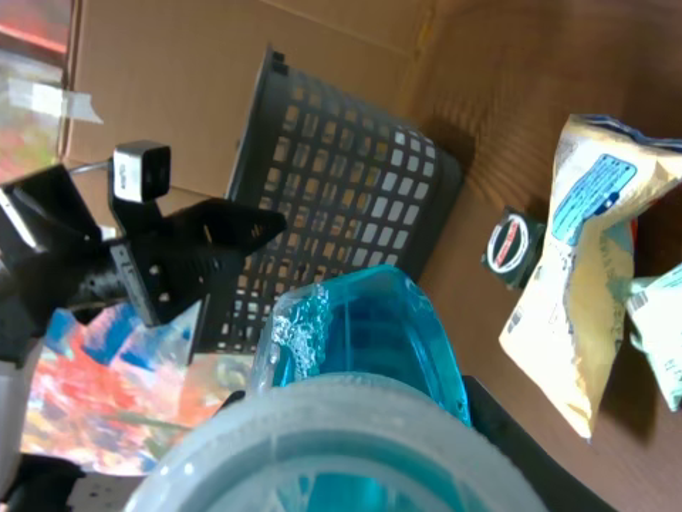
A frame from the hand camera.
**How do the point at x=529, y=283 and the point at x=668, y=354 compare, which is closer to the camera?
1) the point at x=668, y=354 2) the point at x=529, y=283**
1

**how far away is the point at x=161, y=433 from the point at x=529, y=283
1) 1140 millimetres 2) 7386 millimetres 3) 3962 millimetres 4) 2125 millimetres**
1

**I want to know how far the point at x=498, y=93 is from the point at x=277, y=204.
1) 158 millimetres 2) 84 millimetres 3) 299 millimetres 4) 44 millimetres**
3

